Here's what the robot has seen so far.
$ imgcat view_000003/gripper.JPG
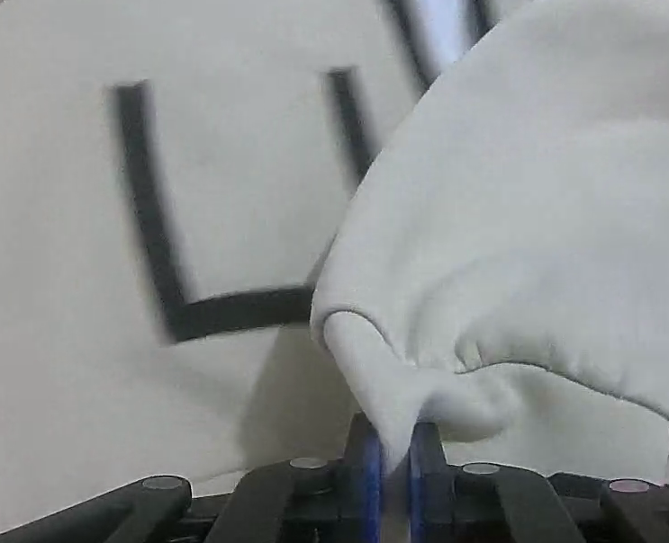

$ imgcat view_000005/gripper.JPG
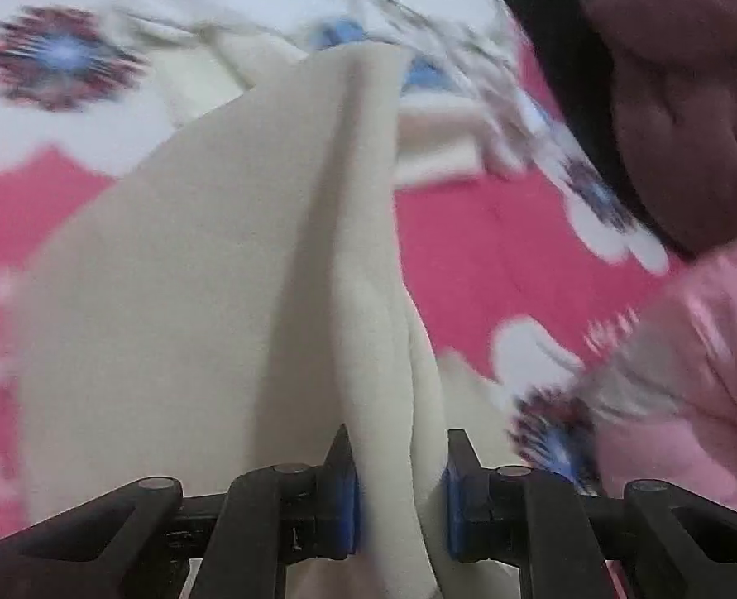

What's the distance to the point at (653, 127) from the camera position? ~0.682 m
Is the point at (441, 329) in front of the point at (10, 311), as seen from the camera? nope
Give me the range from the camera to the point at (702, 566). ~0.066 m
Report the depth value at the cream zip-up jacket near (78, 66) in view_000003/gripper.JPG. ~0.268 m
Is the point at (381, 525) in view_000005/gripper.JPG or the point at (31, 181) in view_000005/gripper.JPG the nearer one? the point at (381, 525) in view_000005/gripper.JPG
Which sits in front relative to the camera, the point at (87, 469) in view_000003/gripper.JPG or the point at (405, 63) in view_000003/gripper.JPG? the point at (87, 469) in view_000003/gripper.JPG
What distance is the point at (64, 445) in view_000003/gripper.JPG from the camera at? ~0.231 m
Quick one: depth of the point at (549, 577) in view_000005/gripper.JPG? ~0.068 m
